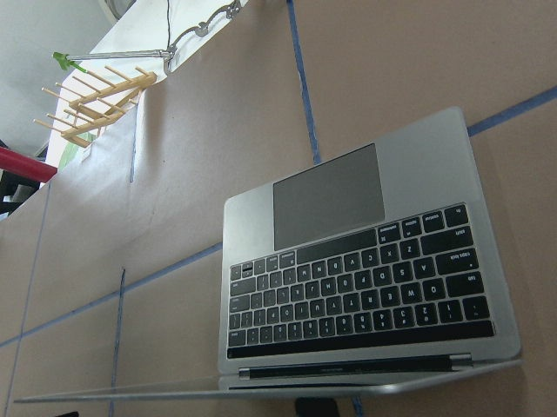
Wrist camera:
What would you say the width of the keyboard is? Reply in plain English.

Measured across, the keyboard comes to 0.11 m.

I'd like the distance from the camera to the keyboard. Reply in plain English.

The estimated depth of the keyboard from the camera is 0.35 m.

